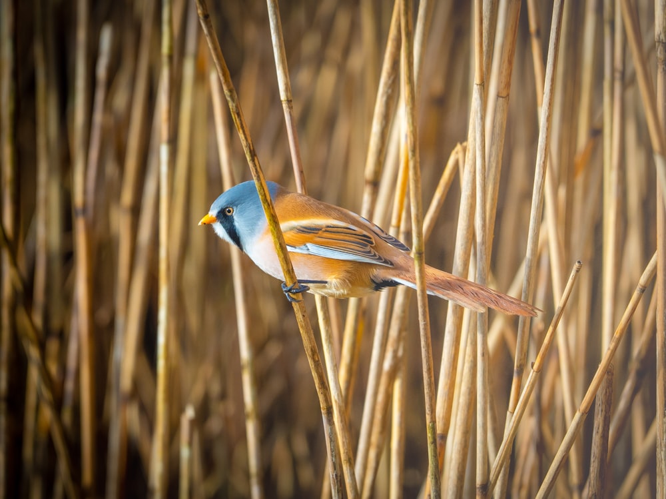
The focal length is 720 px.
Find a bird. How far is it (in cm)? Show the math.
Location: (337, 250)
Opposite edges: (209, 210), (537, 314)
Size in the image = √((537 - 209)² + (314 - 210)²) = 344 px
Actual size ≈ 16.0 cm
Depth = focal length × actual size / size in the image = 720 × 16.0 / 344 = 33.5 cm
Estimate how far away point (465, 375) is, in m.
0.34
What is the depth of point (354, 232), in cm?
33.3
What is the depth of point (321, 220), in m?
0.34
